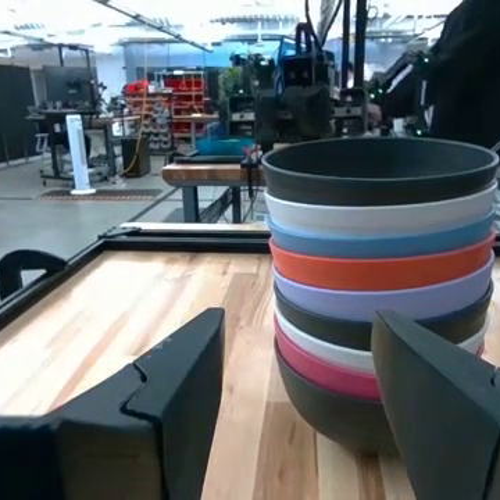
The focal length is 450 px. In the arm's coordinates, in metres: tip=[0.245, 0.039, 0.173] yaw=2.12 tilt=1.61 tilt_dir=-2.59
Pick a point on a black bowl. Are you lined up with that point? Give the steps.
Black bowl: at (459, 325)
Spot straight below the gripper: below the picture
Error right in the picture ≈ 0.096 m
Error up in the picture ≈ 0.129 m
Picture right, in the arm's axes = (cos(yaw), sin(yaw)) = (cos(2.12), sin(2.12)) = (-0.522, 0.853)
Picture up, in the arm's axes = (-sin(yaw), cos(yaw)) = (-0.853, -0.522)
Move = error right × picture right + error up × picture up = 0.096 × (-0.522, 0.853) + 0.129 × (-0.853, -0.522) = (-0.160, 0.015) m
Target = tip + move = (0.245, 0.039) + (-0.160, 0.015) = (0.085, 0.054) m
Distance to move = √((-0.160)² + 0.015²) = 0.161 m
Lined up (within 0.02 m)? 0.161 ≥ 0.02, so no
